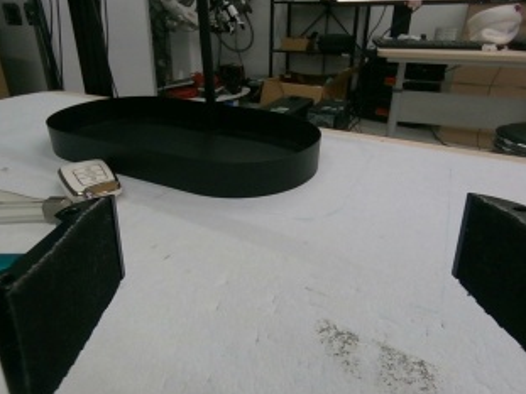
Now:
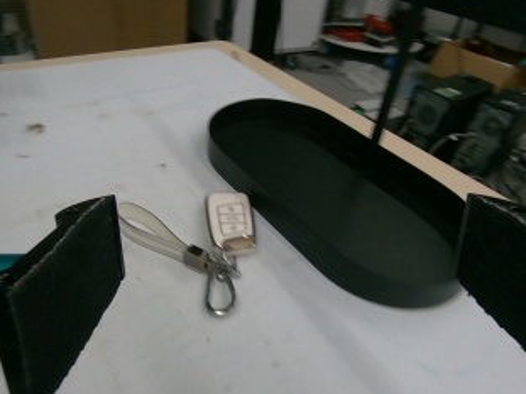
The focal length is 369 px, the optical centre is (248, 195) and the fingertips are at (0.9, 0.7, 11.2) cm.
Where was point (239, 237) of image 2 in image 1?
[101, 183]
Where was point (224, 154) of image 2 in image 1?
[70, 134]
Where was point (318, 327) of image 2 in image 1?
[201, 223]
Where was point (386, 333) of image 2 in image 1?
[264, 210]
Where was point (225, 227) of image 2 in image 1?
[84, 180]
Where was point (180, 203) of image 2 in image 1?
[31, 187]
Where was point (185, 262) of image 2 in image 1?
[47, 217]
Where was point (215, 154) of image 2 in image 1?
[61, 141]
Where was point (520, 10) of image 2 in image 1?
out of view
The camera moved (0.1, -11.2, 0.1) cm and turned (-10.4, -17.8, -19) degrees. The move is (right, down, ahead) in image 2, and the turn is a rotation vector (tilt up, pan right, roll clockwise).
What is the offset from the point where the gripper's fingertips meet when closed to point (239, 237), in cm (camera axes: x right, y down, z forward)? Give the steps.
Same point in image 1: (101, 183)
Lens distortion: small
With the camera's turn undone = (101, 183) rotated by (10.4, 17.8, 19) degrees = (241, 91)
Shift in y = 91 - 237 = -146 px
Pixels from centre = 91 - 195 = -104 px
Depth = (focal length · move down - pixels from centre · move ahead) / shift = (369 · (-11.2) - (-104) · 0.1) / (-146) = (-4132.8 - (-10.4)) / (-146) = -4122.4 / (-146) = 28.2 cm
Right of the camera = (x - centre x) · depth / focal length = (239 - 248) · 28.2 / 369 = -0.7 cm
Down from the camera = (y - centre y) · depth / focal length = (237 - 195) · 28.2 / 369 = 3.2 cm
From the fingertips = (right, down, depth) - fingertips = (-0.7, 3.2, 28.2) - (0.9, 0.7, 11.2) = (-1.6, 2.5, 17.0) cm
Between the fingers? no
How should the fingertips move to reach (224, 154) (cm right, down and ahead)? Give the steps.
Same point in image 1: (70, 134)
Lens distortion: small
With the camera's turn undone = (70, 134) rotated by (10.4, 17.8, 19) degrees = (227, 36)
Shift in y = 36 - 154 = -118 px
Pixels from centre = 36 - 195 = -159 px
Depth = (focal length · move down - pixels from centre · move ahead) / shift = (369 · (-11.2) - (-159) · 0.1) / (-118) = (-4132.8 - (-15.9)) / (-118) = -4116.9 / (-118) = 34.9 cm
Right of the camera = (x - centre x) · depth / focal length = (224 - 248) · 34.9 / 369 = -2.3 cm
Down from the camera = (y - centre y) · depth / focal length = (154 - 195) · 34.9 / 369 = -3.9 cm
From the fingertips = (right, down, depth) - fingertips = (-2.3, -3.9, 34.9) - (0.9, 0.7, 11.2) = (-3.2, -4.6, 23.7) cm
Between the fingers? no
